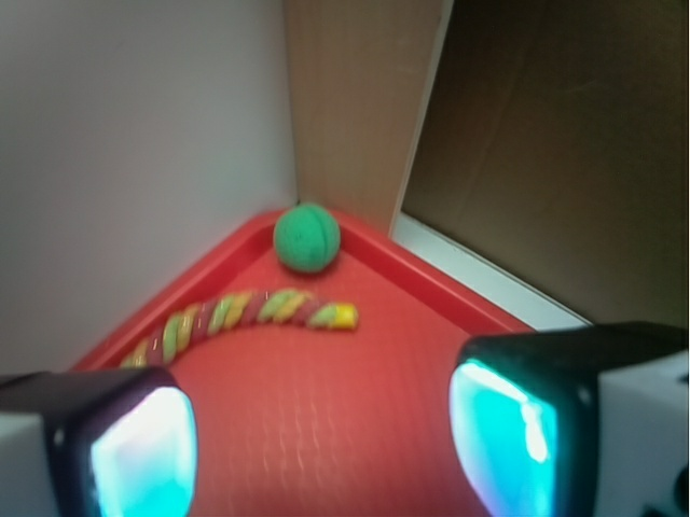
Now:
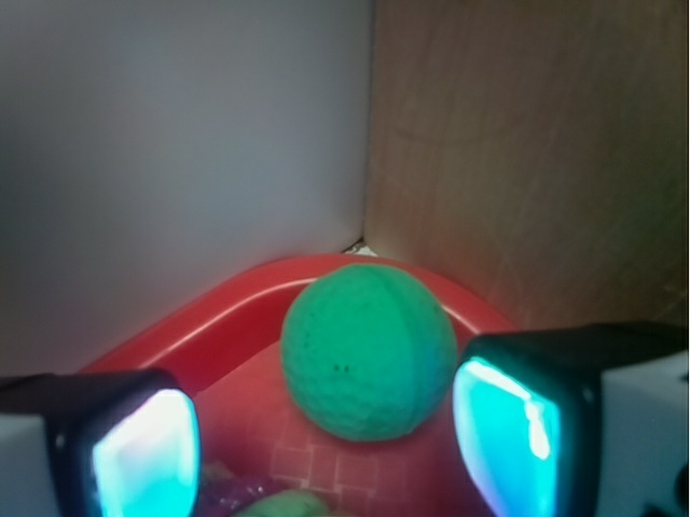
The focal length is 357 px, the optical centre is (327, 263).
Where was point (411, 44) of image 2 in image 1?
[308, 120]
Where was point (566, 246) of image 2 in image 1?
[370, 188]
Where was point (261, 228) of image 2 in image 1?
[254, 200]
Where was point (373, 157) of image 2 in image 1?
[300, 162]
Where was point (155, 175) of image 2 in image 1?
[216, 181]
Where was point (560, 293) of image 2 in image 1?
[374, 206]
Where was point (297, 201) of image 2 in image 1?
[268, 186]
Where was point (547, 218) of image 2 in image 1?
[362, 179]
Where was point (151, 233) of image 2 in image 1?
[214, 205]
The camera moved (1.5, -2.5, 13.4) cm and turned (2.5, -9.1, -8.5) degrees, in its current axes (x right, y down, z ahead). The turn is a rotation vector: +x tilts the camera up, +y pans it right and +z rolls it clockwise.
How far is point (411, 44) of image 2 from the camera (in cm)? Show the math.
Same point in image 1: (308, 120)
Lens distortion: too large to triangulate
Depth ≈ 7.8 cm
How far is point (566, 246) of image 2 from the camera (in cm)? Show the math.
Same point in image 1: (370, 188)
Lens distortion: too large to triangulate
Depth ≈ 6.9 cm
